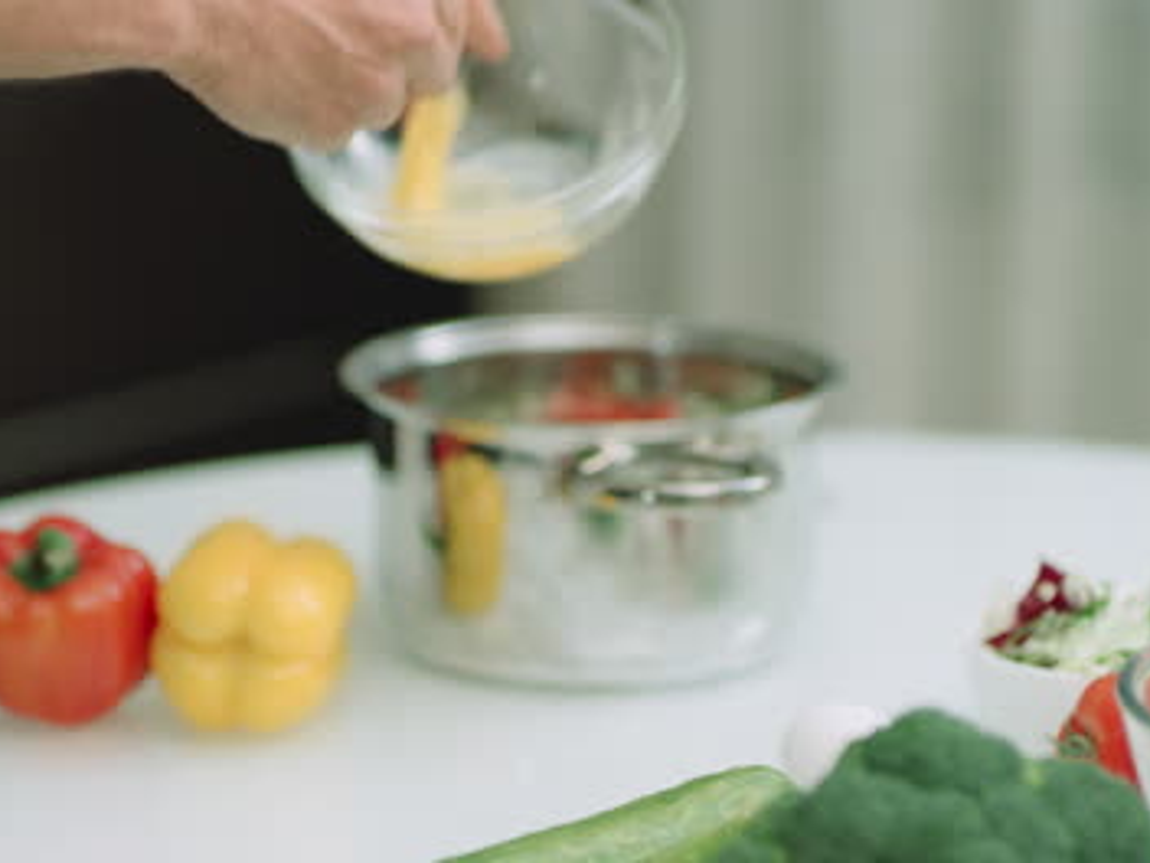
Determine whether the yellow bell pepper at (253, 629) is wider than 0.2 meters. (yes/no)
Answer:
no
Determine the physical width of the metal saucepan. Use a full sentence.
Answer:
The metal saucepan is roughly 0.19 meters across.
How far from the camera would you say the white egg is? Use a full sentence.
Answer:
In camera coordinates, the white egg has a depth of 1.26 meters.
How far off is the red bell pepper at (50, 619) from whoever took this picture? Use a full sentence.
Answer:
The distance between the lens and the red bell pepper at (50, 619) is 1.46 meters.
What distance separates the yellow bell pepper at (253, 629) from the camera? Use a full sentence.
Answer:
The depth of the yellow bell pepper at (253, 629) is 1.47 meters.
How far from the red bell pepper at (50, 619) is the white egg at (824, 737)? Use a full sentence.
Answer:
The distance of the white egg at (824, 737) from the red bell pepper at (50, 619) is about 0.37 meters.
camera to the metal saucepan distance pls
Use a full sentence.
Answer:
The estimated depth of the metal saucepan from the camera is 1.47 meters.
